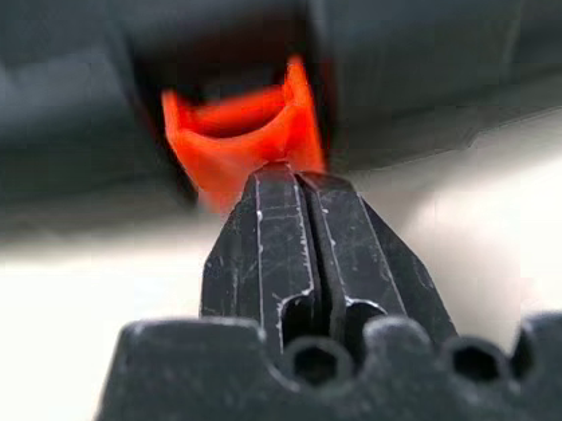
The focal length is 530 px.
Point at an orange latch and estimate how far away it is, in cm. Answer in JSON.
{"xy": [226, 140], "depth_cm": 9.5}
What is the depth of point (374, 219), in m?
0.07
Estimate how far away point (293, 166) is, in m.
0.10
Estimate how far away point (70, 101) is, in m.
0.09
